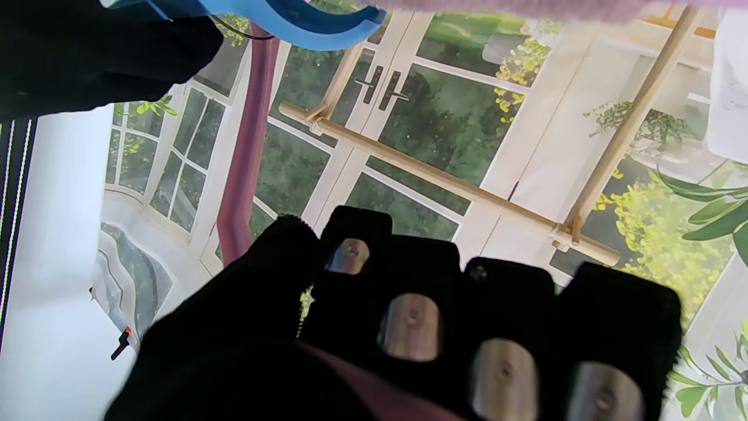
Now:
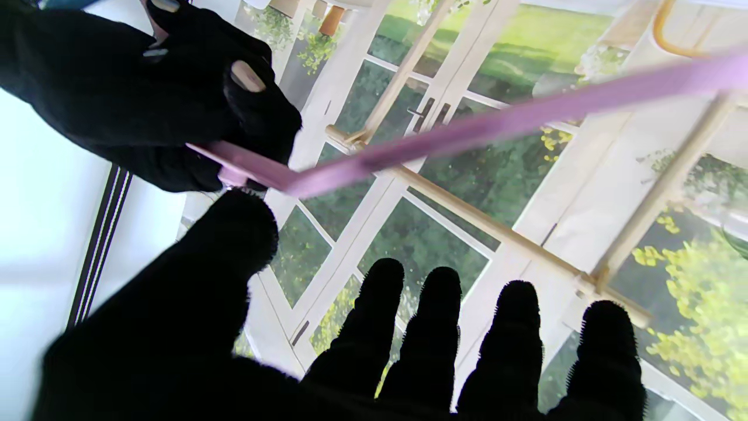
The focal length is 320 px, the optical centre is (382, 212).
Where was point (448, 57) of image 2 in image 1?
[392, 20]
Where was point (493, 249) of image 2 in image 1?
[462, 213]
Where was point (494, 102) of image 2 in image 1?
[445, 67]
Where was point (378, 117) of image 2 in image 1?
[336, 92]
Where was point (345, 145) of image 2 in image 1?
[304, 123]
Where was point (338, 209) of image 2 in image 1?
[292, 192]
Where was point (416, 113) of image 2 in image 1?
[364, 83]
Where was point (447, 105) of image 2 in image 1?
[397, 73]
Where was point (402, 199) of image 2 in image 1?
[362, 174]
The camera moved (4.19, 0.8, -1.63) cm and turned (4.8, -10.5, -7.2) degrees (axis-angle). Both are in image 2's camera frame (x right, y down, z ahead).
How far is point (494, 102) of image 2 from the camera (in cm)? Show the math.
In image 1: (445, 67)
Lens distortion: small
Corrected for the turn = (445, 67) rotated by (-4.8, 10.5, 7.2) degrees = (522, 104)
Shift in x = 522 − 494 = 28 px
Pixels from centre = 522 − 382 = 140 px
Depth = (focal length × move right − pixels from centre × move ahead) / shift = (320 × 4.19 − 140 × (-1.63)) / 28 = (1340.8 − (-228.2)) / 28 = 1569 / 28 = 56.0 cm
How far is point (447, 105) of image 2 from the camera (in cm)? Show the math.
In image 1: (397, 73)
Lens distortion: small
Corrected for the turn = (397, 73) rotated by (-4.8, 10.5, 7.2) degrees = (471, 107)
Shift in x = 471 − 447 = 24 px
Pixels from centre = 471 − 382 = 89 px
Depth = (focal length × move right − pixels from centre × move ahead) / shift = (320 × 4.19 − 89 × (-1.63)) / 24 = (1340.8 − (-145.07)) / 24 = 1485.87 / 24 = 61.9 cm
